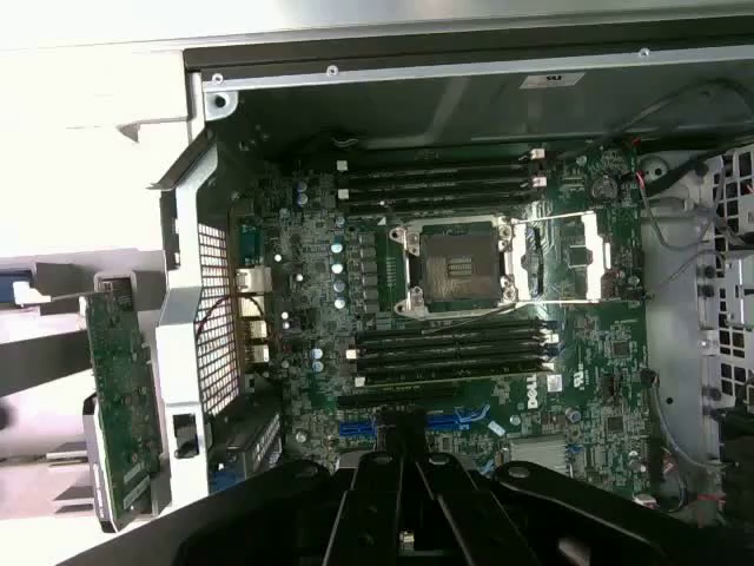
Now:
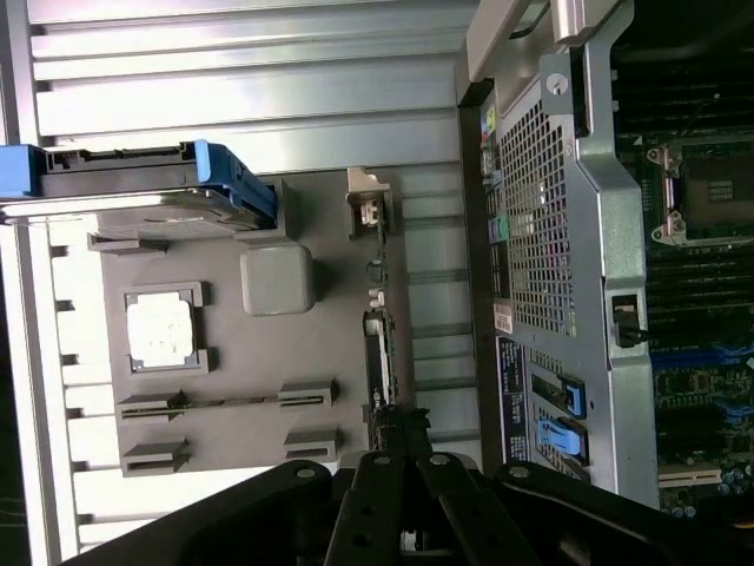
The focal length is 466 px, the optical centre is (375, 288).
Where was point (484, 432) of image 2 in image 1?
hidden
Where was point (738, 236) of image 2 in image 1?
[477, 309]
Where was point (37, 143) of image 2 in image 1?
out of view
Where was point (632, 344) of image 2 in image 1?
[191, 456]
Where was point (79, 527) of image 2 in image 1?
out of view
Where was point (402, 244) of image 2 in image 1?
hidden
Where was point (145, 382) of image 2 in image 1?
out of view
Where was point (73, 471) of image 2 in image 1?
out of view
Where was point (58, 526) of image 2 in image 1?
out of view
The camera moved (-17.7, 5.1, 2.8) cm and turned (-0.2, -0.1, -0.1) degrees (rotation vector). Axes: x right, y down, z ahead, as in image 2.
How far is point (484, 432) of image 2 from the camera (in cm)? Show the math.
Match in image 1: hidden, so can't triangulate
Depth ~ 32.9 cm
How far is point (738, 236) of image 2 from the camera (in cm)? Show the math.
Match in image 1: (477, 309)
Lens distortion: small
Without the rotation = (477, 309) rotated by (0.2, 0.1, 0.1) degrees = (478, 308)
Disparity in x = 478 - 738 = -260 px
Pixels from centre = 478 - 375 = 103 px
Depth = (focal length * move right - pixels from centre * move ahead) / disparity = (466 * (-17.7) - 103 * 2.8) / (-260) = (-8248.2 - 288.4) / (-260) = -8536.6 / (-260) = 32.8 cm
